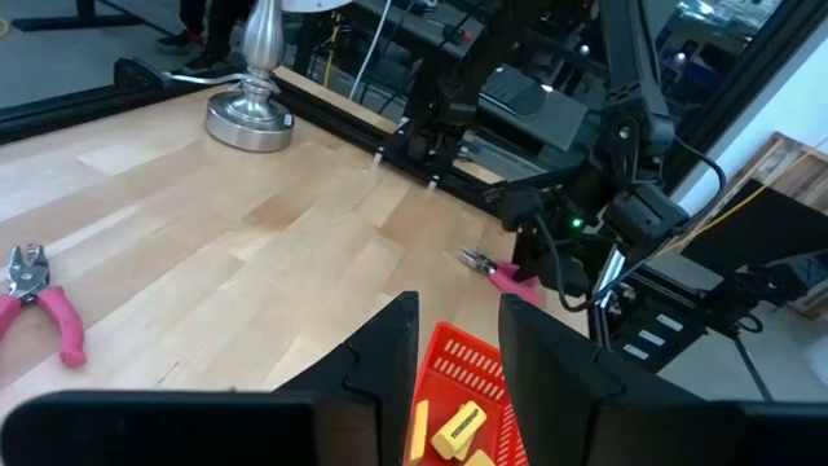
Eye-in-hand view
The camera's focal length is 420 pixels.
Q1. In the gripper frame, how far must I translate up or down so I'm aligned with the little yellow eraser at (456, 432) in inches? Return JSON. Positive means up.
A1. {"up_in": -9.1}

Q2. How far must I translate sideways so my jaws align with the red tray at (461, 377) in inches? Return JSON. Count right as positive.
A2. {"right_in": 1.3}

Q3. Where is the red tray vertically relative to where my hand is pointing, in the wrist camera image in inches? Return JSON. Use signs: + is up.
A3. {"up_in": -9.0}

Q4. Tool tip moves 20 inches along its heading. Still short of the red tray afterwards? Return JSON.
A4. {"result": false}

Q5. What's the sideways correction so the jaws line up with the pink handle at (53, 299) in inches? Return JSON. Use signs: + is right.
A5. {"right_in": -11.8}

